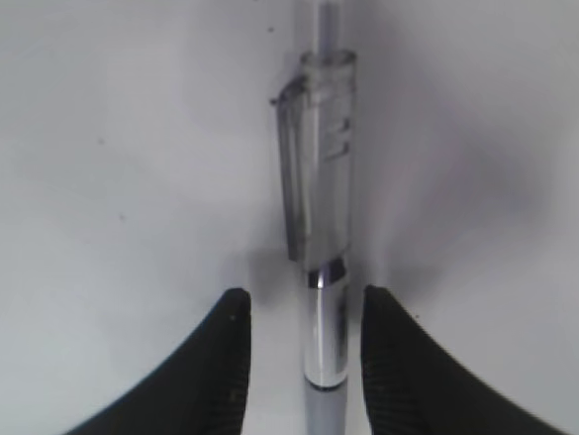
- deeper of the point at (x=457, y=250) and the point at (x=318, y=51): The point at (x=457, y=250).
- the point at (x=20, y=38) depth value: 0.09 metres.
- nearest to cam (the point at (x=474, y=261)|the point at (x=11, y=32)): The point at (x=11, y=32).
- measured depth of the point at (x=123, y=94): 0.10 metres.
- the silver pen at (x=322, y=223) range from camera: 0.10 metres.
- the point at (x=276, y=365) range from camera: 0.14 metres.
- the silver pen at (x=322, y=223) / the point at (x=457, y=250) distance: 0.04 metres.
